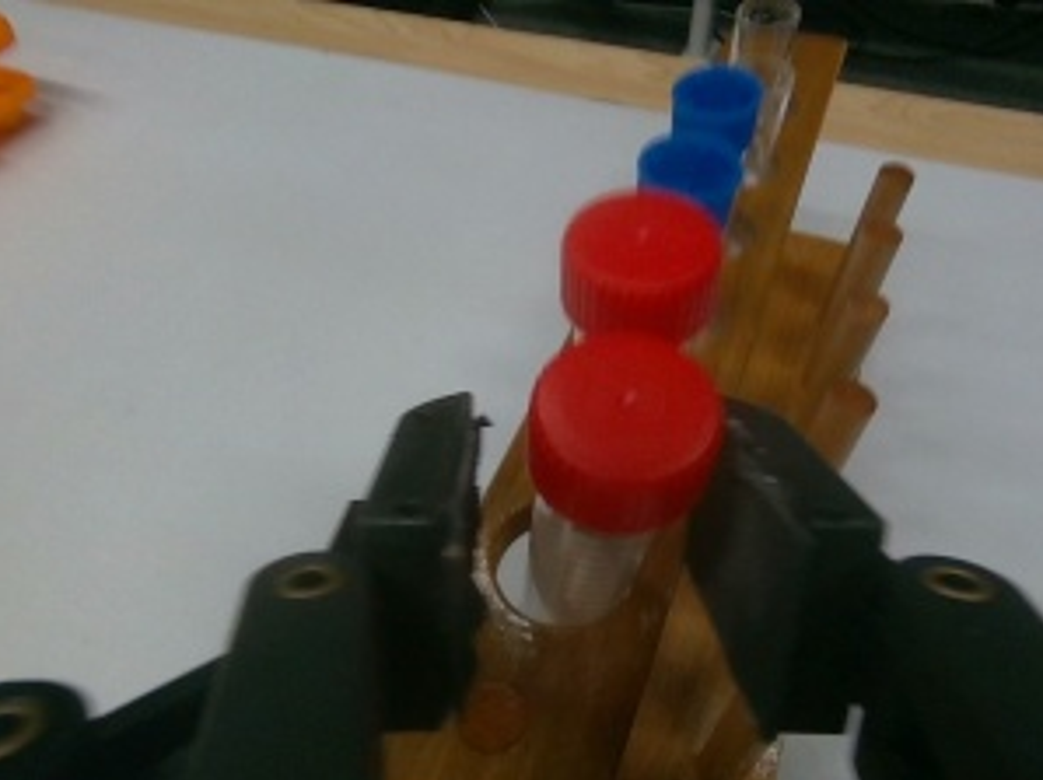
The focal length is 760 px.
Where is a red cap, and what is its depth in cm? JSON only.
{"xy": [628, 407], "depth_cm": 6.7}
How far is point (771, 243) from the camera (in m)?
0.168
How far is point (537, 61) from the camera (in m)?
0.440
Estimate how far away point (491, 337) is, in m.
0.273
